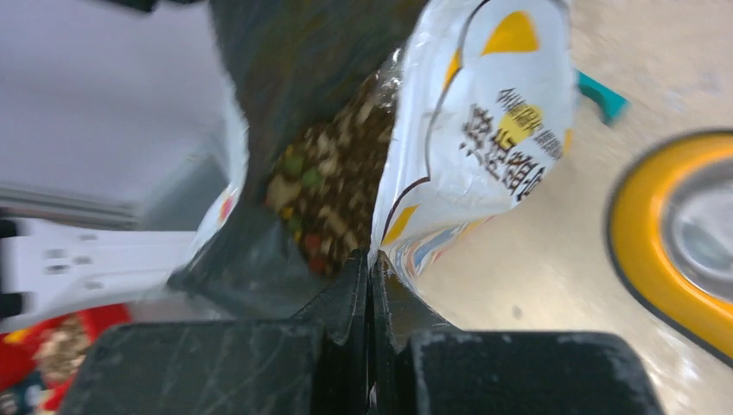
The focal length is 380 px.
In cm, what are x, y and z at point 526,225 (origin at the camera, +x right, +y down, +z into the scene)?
(18.1, 1.5, 44.2)

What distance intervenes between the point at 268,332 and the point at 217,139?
0.644m

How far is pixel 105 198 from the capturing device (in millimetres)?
614

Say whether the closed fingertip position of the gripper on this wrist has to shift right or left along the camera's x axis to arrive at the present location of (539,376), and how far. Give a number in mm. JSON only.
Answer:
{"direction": "right", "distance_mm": 16}

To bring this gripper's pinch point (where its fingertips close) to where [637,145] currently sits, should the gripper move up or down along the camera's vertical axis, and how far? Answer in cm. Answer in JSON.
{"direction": "up", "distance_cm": 10.1}

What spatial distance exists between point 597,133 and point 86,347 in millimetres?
757

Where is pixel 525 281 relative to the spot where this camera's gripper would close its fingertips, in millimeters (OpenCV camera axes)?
(178, 54, 287)

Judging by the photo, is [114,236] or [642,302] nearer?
[114,236]

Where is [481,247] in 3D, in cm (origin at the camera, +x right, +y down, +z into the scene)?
(13.2, 4.3, 45.6)

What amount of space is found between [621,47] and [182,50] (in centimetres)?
54.5

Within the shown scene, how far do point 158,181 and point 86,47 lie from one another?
26.6 centimetres

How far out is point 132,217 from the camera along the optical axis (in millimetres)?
656

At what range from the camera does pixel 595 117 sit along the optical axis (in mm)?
432

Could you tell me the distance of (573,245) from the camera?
42.3cm

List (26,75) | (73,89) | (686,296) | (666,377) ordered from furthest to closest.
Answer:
(73,89) → (26,75) → (666,377) → (686,296)

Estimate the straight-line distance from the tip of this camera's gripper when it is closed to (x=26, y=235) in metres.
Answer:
0.234

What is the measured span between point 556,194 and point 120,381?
46.9 cm

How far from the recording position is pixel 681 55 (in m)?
0.412

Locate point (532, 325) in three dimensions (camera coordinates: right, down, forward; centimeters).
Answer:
(18.1, 12.9, 42.7)

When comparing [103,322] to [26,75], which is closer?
[26,75]

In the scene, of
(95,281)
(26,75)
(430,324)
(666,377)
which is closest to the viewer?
(430,324)

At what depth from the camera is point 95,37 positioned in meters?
0.418

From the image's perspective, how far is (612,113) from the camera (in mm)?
407

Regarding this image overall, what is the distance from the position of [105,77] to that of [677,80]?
0.671 m

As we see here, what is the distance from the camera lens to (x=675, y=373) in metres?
0.377

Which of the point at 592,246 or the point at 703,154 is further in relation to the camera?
the point at 592,246

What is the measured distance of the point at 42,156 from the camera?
1.622ft
